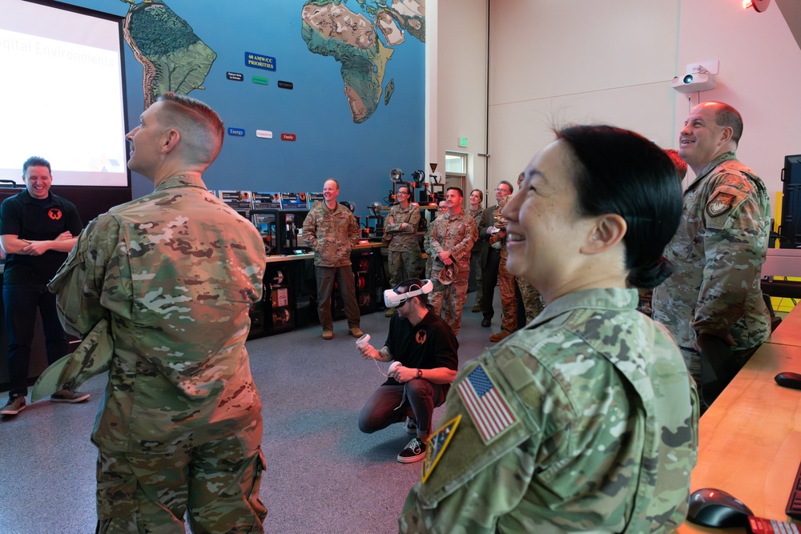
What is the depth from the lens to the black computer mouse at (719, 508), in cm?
91.0
